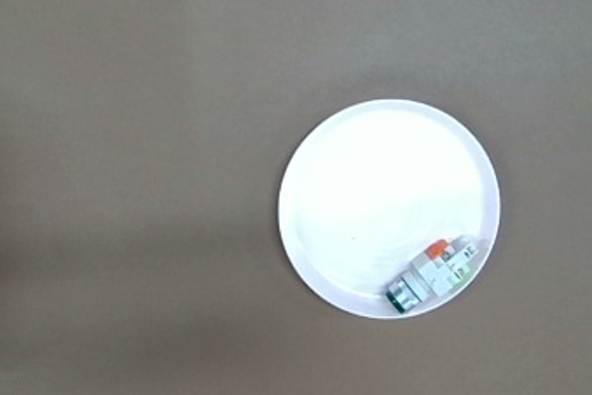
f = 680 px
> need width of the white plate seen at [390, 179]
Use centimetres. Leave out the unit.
18.5
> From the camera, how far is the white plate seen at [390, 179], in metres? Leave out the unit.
0.574
